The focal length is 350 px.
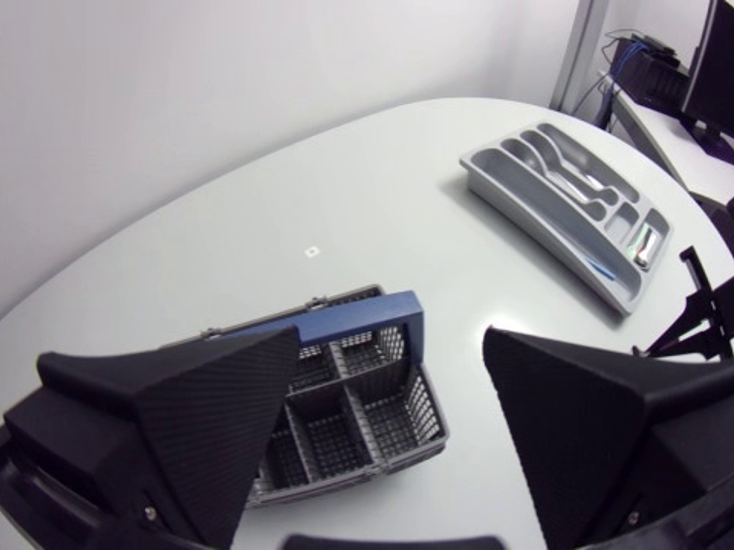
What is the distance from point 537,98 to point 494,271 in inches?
39.31

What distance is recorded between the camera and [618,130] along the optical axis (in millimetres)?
1140

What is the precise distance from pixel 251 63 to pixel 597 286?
642 millimetres

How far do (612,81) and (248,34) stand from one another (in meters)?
1.268

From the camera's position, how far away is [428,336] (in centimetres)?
40.6

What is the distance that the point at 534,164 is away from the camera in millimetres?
551

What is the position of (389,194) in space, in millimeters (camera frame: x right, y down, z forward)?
(35, -130, 549)

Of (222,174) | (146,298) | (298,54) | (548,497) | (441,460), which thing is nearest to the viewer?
(548,497)

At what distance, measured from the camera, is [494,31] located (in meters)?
0.718

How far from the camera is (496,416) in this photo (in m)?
0.346

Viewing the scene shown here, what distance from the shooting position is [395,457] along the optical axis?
0.225 metres

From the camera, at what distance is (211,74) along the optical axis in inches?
17.94

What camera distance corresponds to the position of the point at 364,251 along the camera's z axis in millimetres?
483

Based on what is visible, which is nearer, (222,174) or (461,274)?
(461,274)

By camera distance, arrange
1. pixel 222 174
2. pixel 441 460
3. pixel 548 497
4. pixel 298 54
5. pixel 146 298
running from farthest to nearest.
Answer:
pixel 222 174 > pixel 298 54 > pixel 146 298 > pixel 441 460 > pixel 548 497

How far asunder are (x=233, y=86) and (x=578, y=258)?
23.88 inches

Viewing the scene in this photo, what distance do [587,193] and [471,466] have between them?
517 mm

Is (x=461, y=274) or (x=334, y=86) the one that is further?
(x=334, y=86)

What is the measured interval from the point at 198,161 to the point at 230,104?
0.391 ft

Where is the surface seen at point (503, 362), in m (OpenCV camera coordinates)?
(0.039, 0.026, 0.093)

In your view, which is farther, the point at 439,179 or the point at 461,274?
the point at 439,179

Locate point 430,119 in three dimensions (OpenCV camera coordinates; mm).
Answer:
(134, -335, 687)

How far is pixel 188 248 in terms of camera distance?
492 mm
